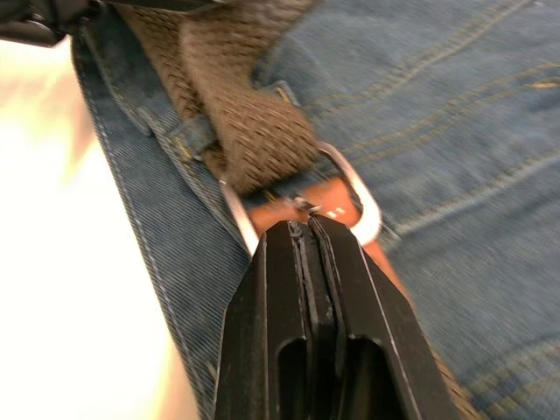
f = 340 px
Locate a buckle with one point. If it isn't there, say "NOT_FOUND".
302,198
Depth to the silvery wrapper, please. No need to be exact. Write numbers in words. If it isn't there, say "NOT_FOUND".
NOT_FOUND
